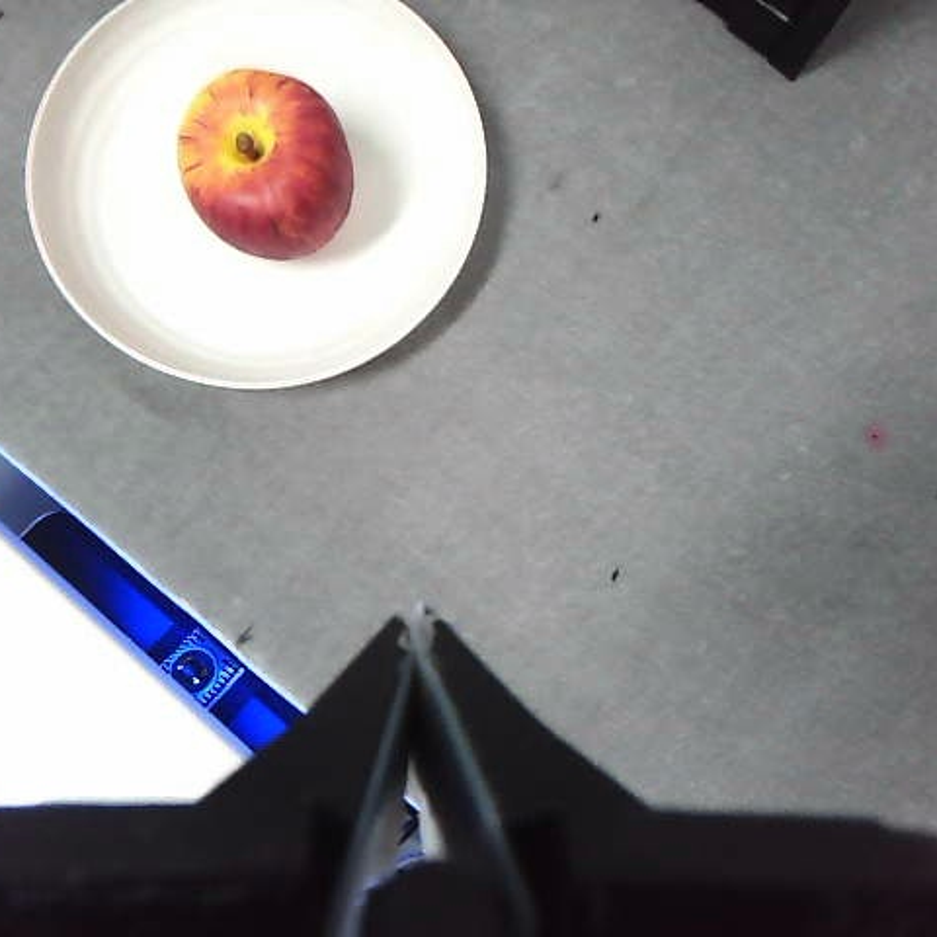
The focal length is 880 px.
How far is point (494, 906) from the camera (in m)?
0.07
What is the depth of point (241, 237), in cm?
35.9
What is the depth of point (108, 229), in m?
0.40
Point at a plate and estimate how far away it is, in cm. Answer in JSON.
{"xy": [389, 256], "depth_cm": 39.9}
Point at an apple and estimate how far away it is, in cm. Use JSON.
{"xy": [268, 159], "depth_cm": 34.5}
